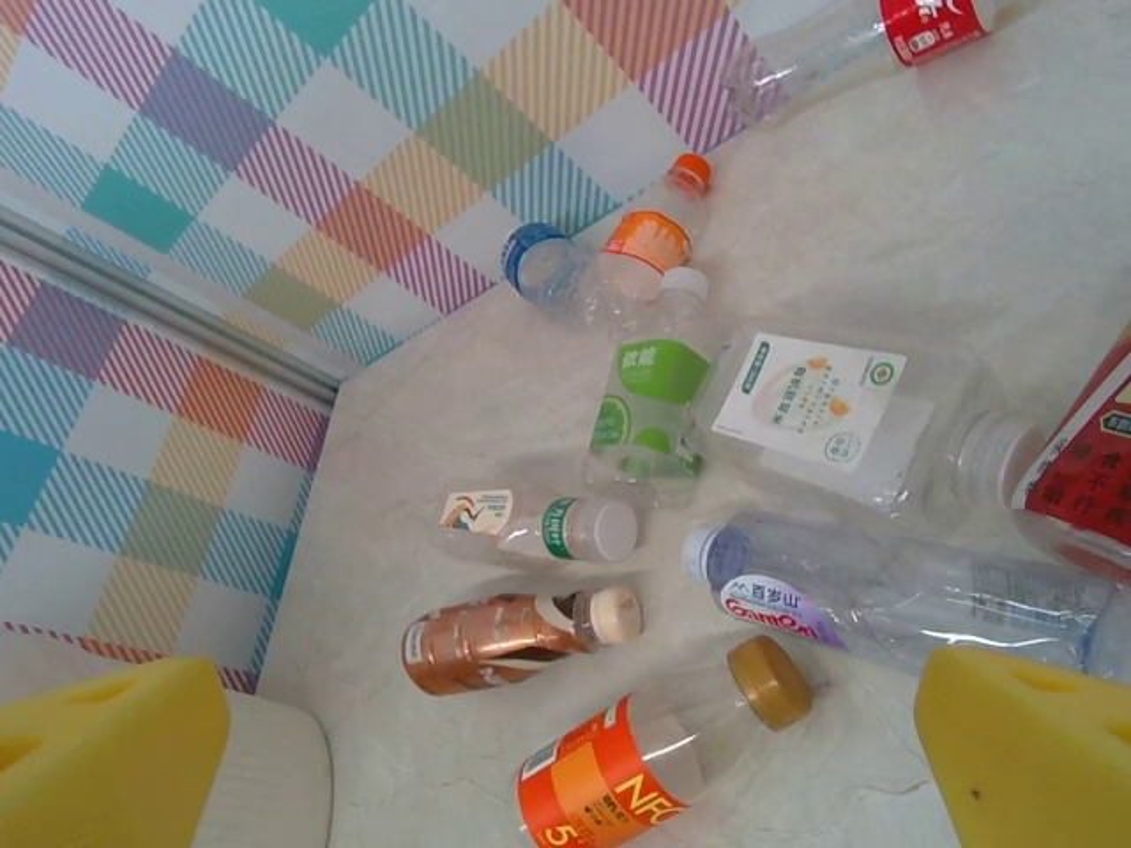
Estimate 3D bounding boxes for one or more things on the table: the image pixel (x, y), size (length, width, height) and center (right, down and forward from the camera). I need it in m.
brown plastic bottle: [495, 640], [0.154, 0.050, 0.064], [-0.025, 0.137, 0.435] m

